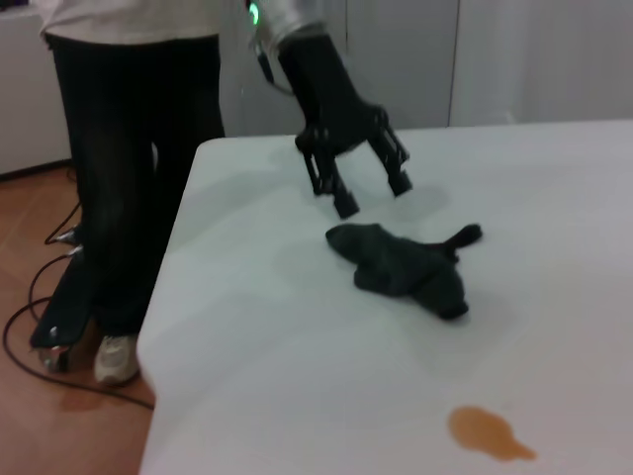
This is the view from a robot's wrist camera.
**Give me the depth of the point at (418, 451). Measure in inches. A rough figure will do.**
It's roughly 14 inches from the lens.

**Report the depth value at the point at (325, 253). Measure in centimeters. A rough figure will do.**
About 54 centimeters from the camera.

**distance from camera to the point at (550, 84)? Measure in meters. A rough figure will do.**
The depth is 1.22 meters.

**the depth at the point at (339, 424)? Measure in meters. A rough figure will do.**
Close to 0.38 meters.

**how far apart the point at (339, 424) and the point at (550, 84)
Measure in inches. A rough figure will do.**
That's roughly 41 inches.

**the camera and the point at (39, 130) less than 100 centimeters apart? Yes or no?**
no

